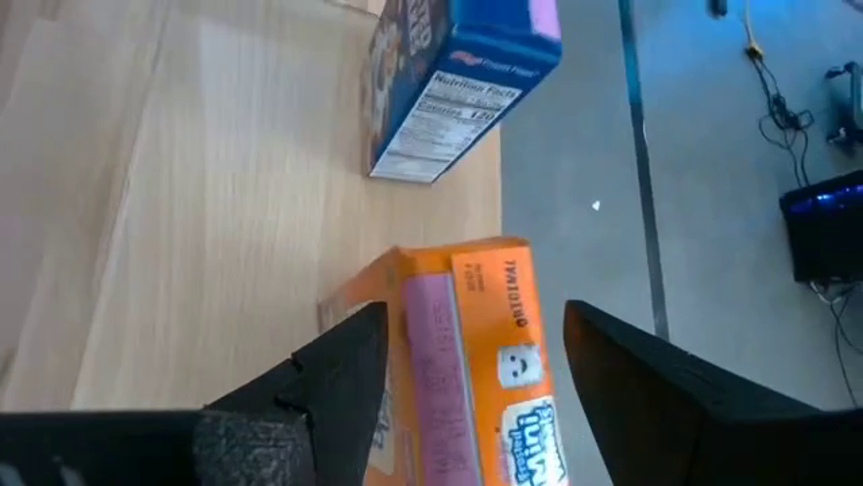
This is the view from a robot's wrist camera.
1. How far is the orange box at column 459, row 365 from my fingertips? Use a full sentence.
Measured from the fingertips, the orange box at column 459, row 365 is 1.3 cm away.
